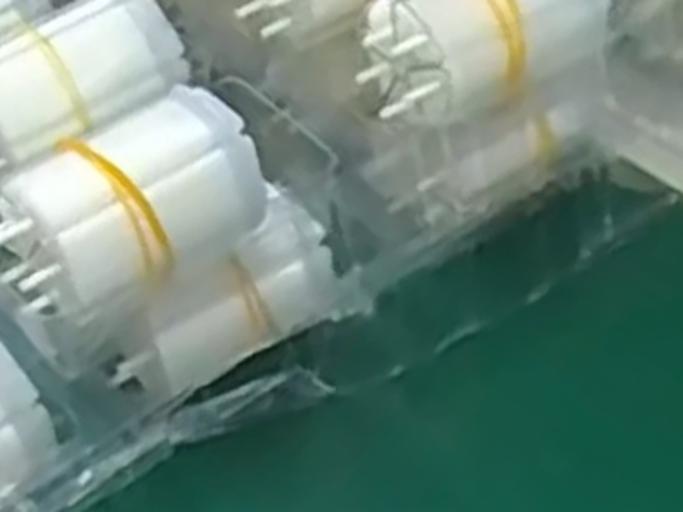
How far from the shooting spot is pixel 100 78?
347 millimetres

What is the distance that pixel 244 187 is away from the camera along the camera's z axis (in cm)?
32.0

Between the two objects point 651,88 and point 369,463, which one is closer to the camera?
point 369,463

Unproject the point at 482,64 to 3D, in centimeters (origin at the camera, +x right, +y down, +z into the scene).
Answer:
(3.4, -4.7, 35.0)

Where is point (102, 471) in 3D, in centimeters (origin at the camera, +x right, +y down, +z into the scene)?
(-5.6, 5.1, 32.0)

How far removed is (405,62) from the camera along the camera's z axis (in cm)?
35.5

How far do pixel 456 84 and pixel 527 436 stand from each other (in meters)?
0.09

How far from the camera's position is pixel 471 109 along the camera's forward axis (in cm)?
35.2

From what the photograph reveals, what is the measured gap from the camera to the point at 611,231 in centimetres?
39.6

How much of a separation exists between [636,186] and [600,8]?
5.7 cm

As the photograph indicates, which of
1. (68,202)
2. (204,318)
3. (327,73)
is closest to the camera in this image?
(68,202)

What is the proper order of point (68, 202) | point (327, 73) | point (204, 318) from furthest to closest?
1. point (327, 73)
2. point (204, 318)
3. point (68, 202)

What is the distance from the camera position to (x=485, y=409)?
1.168 feet

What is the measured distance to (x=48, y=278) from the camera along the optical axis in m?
0.30

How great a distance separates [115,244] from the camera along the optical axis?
11.91 inches

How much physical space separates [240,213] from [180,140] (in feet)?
0.07

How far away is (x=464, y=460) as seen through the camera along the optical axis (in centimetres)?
34.3

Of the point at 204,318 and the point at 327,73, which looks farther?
the point at 327,73

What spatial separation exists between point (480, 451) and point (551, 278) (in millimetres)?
61

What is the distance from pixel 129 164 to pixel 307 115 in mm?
90

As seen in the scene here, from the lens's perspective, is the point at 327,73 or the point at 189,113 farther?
the point at 327,73

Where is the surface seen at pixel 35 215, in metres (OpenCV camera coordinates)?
(-0.067, -0.009, 0.299)

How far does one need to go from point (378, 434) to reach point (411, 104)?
0.09 metres
